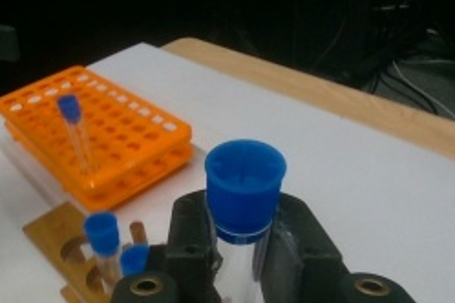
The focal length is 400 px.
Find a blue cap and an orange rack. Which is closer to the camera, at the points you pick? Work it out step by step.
Blue cap: pixel (243, 163), depth ~ 7.2 cm
Orange rack: pixel (139, 135), depth ~ 38.5 cm
Compare the depths: 7.2 < 38.5
Closer: blue cap
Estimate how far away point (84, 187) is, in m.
0.34
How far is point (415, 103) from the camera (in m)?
1.59
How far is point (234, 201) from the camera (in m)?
0.07
